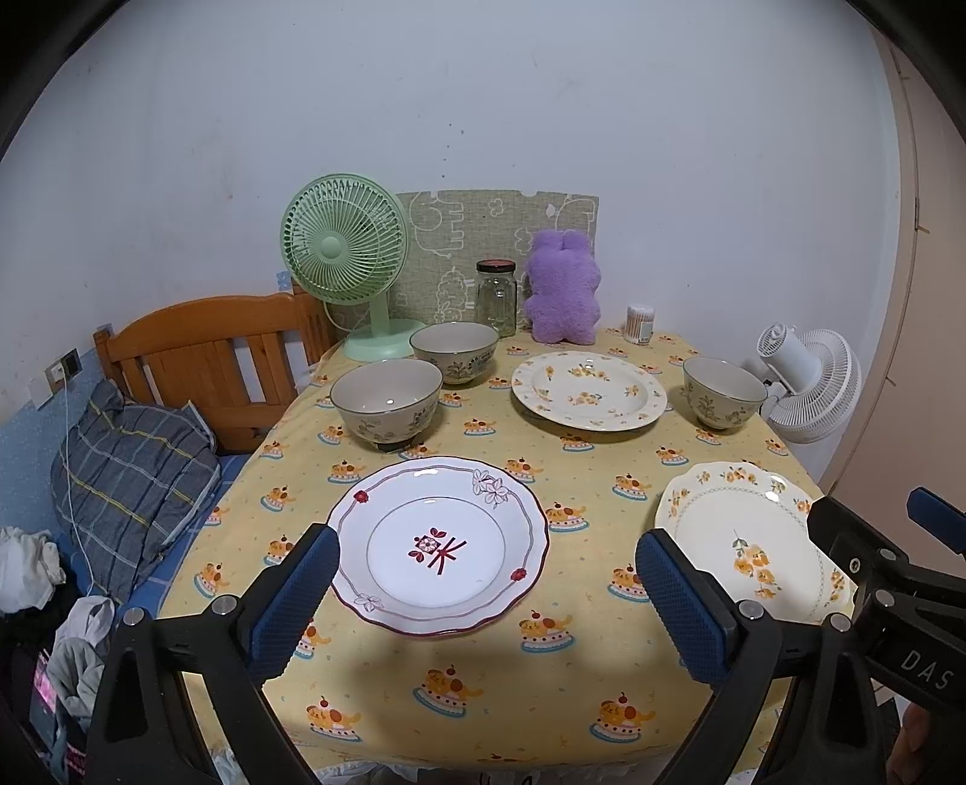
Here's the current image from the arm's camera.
In terms of distance from the viewer, the large floral plate at (444, 541) is, compared with the white bowl at (471, 339), closer.
the depth move for the green fan to reach the large floral plate at (444, 541), relative to the camera, is closer
The vertical direction in the picture that takes the large floral plate at (444, 541) to the white bowl at (471, 339) is up.
Sliding the green fan over to the large floral plate at (444, 541) would move it in the image in this vertical direction: down.
